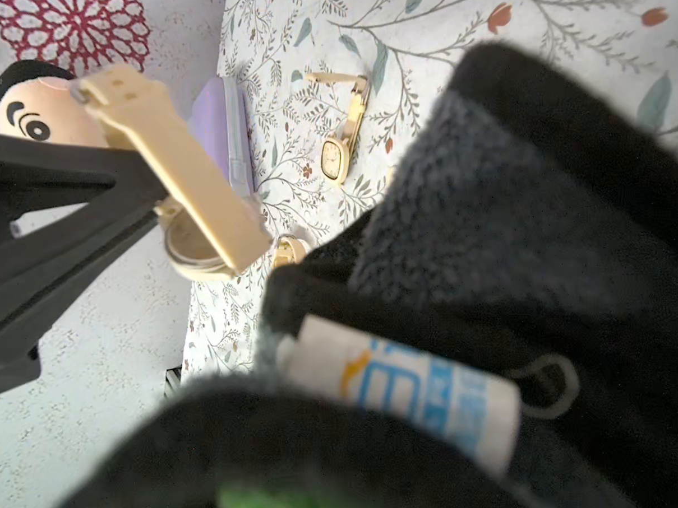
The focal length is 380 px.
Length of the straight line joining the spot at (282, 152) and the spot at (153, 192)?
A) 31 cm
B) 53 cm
A) 31 cm
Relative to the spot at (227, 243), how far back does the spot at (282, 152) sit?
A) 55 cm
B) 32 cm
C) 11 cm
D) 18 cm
B) 32 cm
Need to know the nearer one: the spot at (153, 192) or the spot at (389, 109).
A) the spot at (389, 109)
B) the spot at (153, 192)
B) the spot at (153, 192)
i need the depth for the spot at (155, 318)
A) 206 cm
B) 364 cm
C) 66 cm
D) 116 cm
C) 66 cm
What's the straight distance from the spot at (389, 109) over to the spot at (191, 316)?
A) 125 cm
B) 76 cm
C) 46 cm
C) 46 cm
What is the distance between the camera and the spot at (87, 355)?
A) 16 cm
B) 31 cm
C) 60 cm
C) 60 cm
